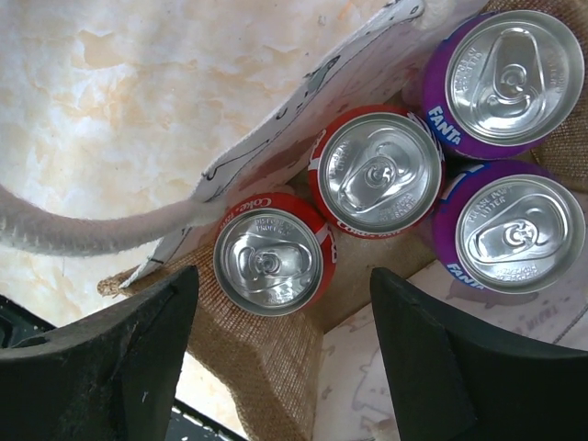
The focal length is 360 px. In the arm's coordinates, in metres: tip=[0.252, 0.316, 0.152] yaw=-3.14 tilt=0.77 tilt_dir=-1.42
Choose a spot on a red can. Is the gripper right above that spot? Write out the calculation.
Red can: at (274, 259)
Spot straight below the gripper: (291, 261)
Gap right in the image ≈ -0.008 m
Gap up in the image ≈ 0.000 m
Image right, in the arm's axes = (cos(yaw), sin(yaw)) = (cos(-3.14), sin(-3.14)) = (-1.000, -0.002)
Image up, in the arm's axes = (-sin(yaw), cos(yaw)) = (0.002, -1.000)
Move = gap right × image right + gap up × image up = -0.008 × (-1.000, -0.002) + 0.000 × (0.002, -1.000) = (0.008, 0.000) m
Target = tip + move = (0.252, 0.316) + (0.008, 0.000) = (0.260, 0.316) m
Distance to move = √(0.008² + 0.000²) = 0.008 m
Lined up (within 0.02 m)? 0.008 < 0.02, so yes
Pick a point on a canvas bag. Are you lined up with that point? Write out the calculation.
Canvas bag: at (266, 358)
Spot straight below the gripper: (291, 261)
Gap right in the image ≈ -0.012 m
Gap up in the image ≈ -0.051 m
Image right, in the arm's axes = (cos(yaw), sin(yaw)) = (cos(-3.14), sin(-3.14)) = (-1.000, -0.002)
Image up, in the arm's axes = (-sin(yaw), cos(yaw)) = (0.002, -1.000)
Move = gap right × image right + gap up × image up = -0.012 × (-1.000, -0.002) + (-0.051) × (0.002, -1.000) = (0.012, 0.051) m
Target = tip + move = (0.252, 0.316) + (0.012, 0.051) = (0.264, 0.367) m
Distance to move = √(0.012² + 0.051²) = 0.052 m
Lined up (within 0.02 m)? 0.052 ≥ 0.02, so no
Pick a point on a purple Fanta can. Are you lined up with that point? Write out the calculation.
Purple Fanta can: at (503, 82)
Spot straight below the gripper: (291, 261)
Gap right in the image ≈ 0.088 m
Gap up in the image ≈ 0.079 m
Image right, in the arm's axes = (cos(yaw), sin(yaw)) = (cos(-3.14), sin(-3.14)) = (-1.000, -0.002)
Image up, in the arm's axes = (-sin(yaw), cos(yaw)) = (0.002, -1.000)
Move = gap right × image right + gap up × image up = 0.088 × (-1.000, -0.002) + 0.079 × (0.002, -1.000) = (-0.088, -0.079) m
Target = tip + move = (0.252, 0.316) + (-0.088, -0.079) = (0.164, 0.237) m
Distance to move = √((-0.088)² + (-0.079)²) = 0.118 m
Lined up (within 0.02 m)? 0.118 ≥ 0.02, so no
